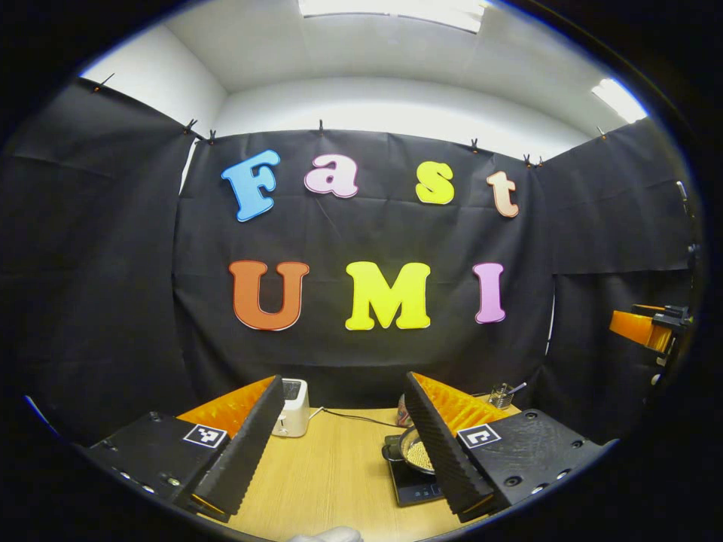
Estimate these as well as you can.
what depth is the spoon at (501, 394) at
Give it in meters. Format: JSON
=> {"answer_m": 0.640}
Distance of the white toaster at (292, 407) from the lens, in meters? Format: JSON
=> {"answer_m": 0.569}
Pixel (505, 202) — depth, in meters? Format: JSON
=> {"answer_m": 1.084}
